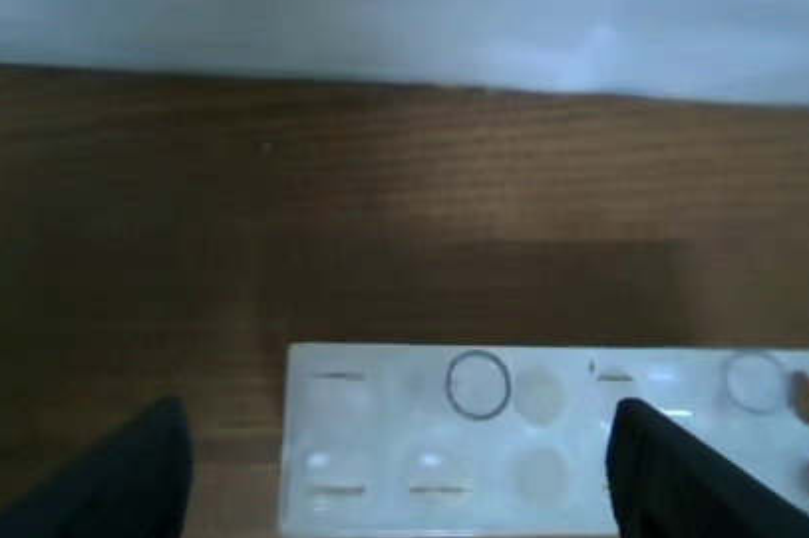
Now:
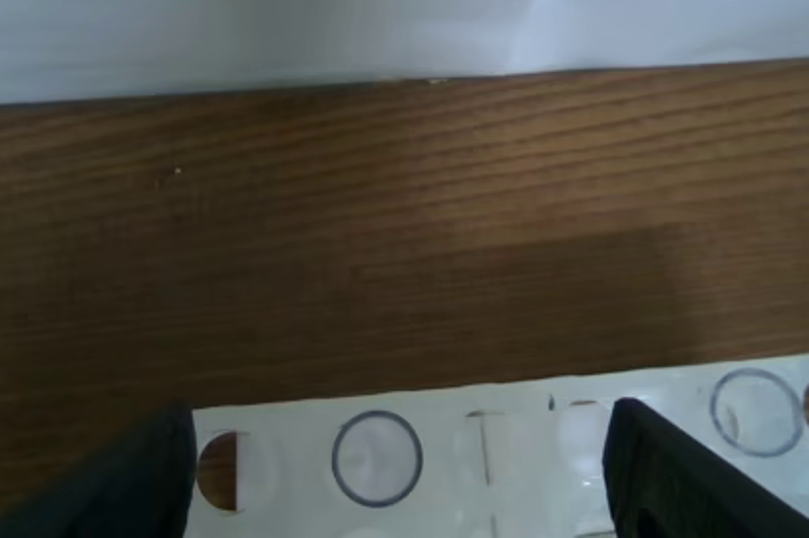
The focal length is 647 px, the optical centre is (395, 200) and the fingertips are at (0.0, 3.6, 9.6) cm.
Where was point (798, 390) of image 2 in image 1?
[785, 373]
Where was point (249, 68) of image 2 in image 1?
[332, 63]
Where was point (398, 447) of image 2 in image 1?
[493, 378]
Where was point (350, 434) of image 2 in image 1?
[459, 364]
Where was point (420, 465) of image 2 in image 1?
[509, 392]
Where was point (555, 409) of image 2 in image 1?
[595, 371]
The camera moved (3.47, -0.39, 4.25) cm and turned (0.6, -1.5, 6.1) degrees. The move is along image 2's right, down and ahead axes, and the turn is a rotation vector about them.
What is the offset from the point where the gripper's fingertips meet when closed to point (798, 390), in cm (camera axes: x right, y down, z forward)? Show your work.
Match in image 1: (785, 373)
Lens distortion: small
Corrected for the turn = (785, 373) rotated by (-0.6, 1.5, -6.1) degrees = (826, 339)
Parallax in y = 339 − 390 = -51 px
Pixels from centre = 339 − 200 = 139 px
Depth = (focal length × move down − pixels from centre × move ahead) / parallax = (647 × (-0.39) − 139 × 4.25) / (-51) = (-252.33 − 590.75) / (-51) = -843.08 / (-51) = 16.5 cm
Right of the camera = (x − centre x) × depth / focal length = (798 − 395) × 16.5 / 647 = 10.3 cm
Down from the camera = (y − centre y) × depth / focal length = (390 − 200) × 16.5 / 647 = 4.8 cm
Offset = (right, down, depth) − fingertips = (10.3, 4.8, 16.5) − (0.0, 3.6, 9.6) = (10.3, 1.2, 6.9) cm
Between the fingers? no
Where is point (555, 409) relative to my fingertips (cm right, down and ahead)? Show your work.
Match in image 1: (595, 371)
Lens distortion: small
Corrected for the turn = (595, 371) rotated by (-0.6, 1.5, -6.1) degrees = (632, 356)
Parallax in x = 632 − 555 = 77 px
Pixels from centre = 632 − 395 = 237 px
Depth = (focal length × move right − pixels from centre × move ahead) / parallax = (647 × 3.47 − 237 × 4.25) / 77 = (2245.09 − 1007.25) / 77 = 1237.84 / 77 = 16.1 cm
Right of the camera = (x − centre x) × depth / focal length = (555 − 395) × 16.1 / 647 = 4.0 cm
Down from the camera = (y − centre y) × depth / focal length = (409 − 200) × 16.1 / 647 = 5.2 cm
Offset = (right, down, depth) − fingertips = (4.0, 5.2, 16.1) − (0.0, 3.6, 9.6) = (4.0, 1.6, 6.5) cm
Between the fingers? no
